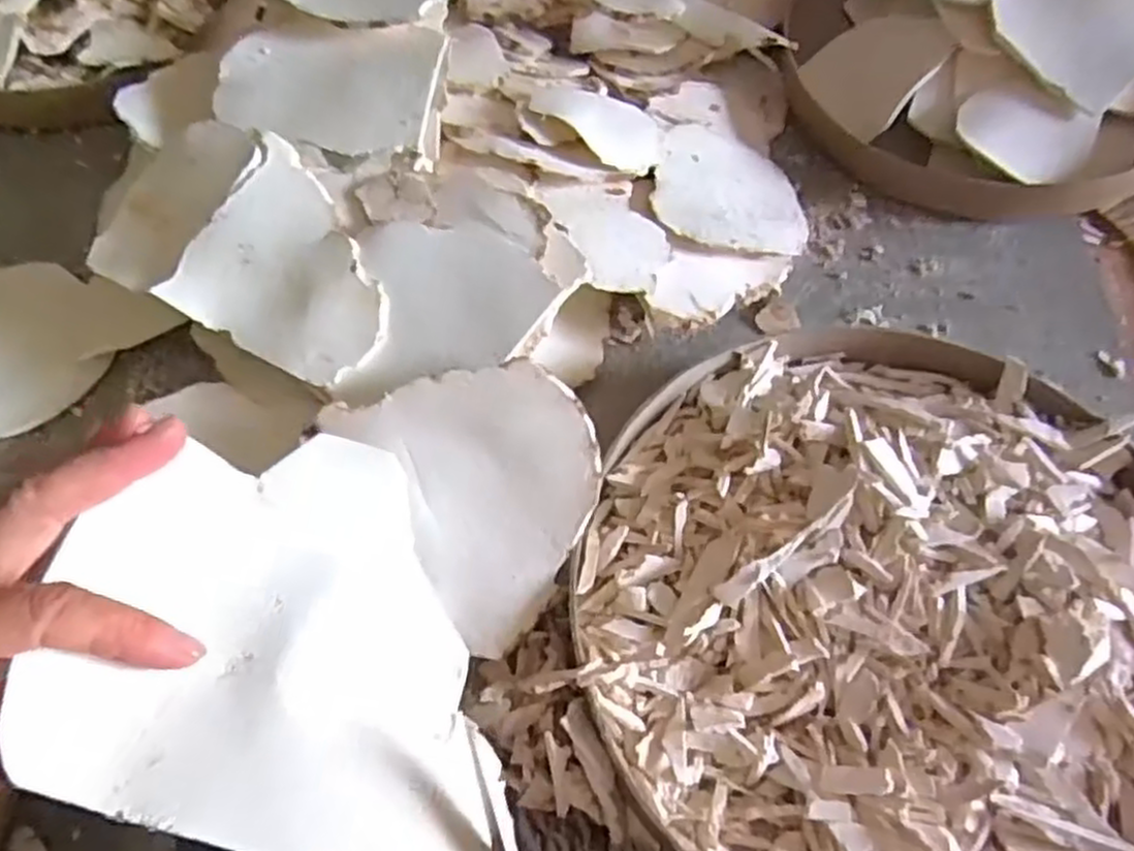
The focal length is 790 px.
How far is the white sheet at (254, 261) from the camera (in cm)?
43.0
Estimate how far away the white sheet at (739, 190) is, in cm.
52.7
